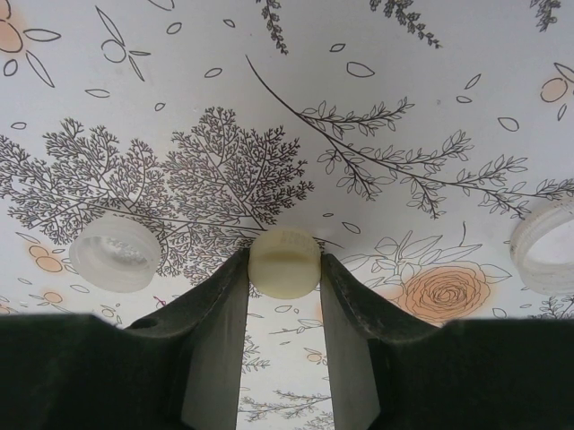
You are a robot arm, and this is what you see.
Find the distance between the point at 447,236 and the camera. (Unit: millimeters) 139
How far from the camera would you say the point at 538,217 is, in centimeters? 12.7
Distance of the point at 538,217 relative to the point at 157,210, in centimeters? 14.2
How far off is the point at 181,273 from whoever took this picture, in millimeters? 158
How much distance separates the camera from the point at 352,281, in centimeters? 10.7
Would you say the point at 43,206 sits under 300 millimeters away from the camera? Yes.
